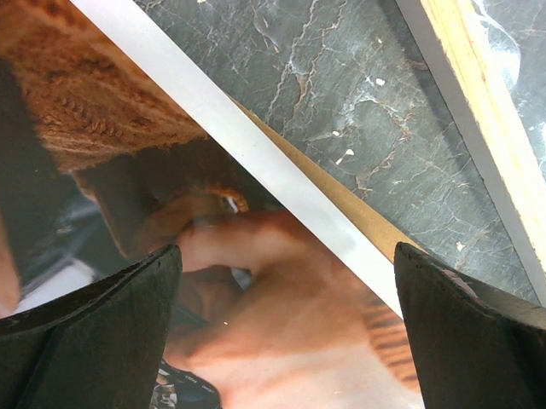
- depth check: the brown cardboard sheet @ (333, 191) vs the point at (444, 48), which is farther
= brown cardboard sheet @ (333, 191)
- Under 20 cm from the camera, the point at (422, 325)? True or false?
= true
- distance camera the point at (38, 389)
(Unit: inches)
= 2.6
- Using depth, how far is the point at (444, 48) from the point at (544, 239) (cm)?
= 9.3
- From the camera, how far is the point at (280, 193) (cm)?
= 16.3
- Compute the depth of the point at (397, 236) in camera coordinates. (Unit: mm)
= 171
